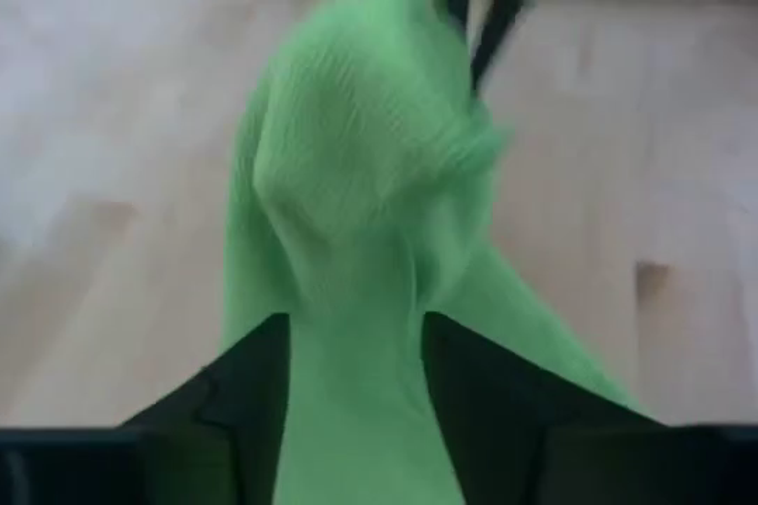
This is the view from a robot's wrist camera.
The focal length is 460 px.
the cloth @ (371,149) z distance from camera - 13.9 cm
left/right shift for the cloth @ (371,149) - Right: 0.6 cm
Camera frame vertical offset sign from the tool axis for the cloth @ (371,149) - Up
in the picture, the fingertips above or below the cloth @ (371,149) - Below
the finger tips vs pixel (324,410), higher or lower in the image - Higher
